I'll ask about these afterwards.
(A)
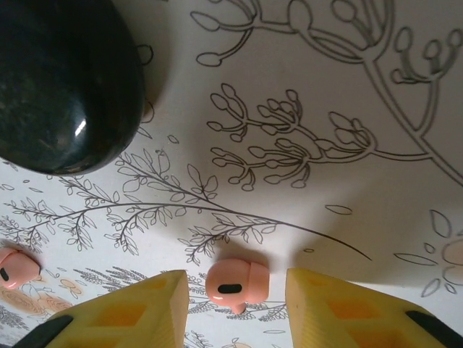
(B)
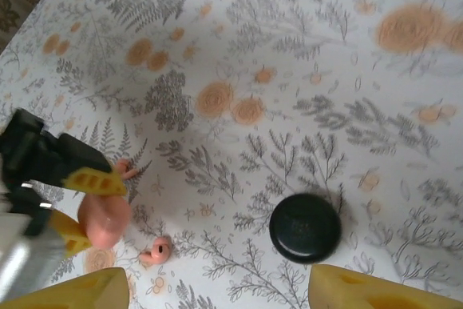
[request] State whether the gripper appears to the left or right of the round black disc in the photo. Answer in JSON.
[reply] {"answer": "left"}
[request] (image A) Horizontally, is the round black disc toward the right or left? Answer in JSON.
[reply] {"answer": "left"}
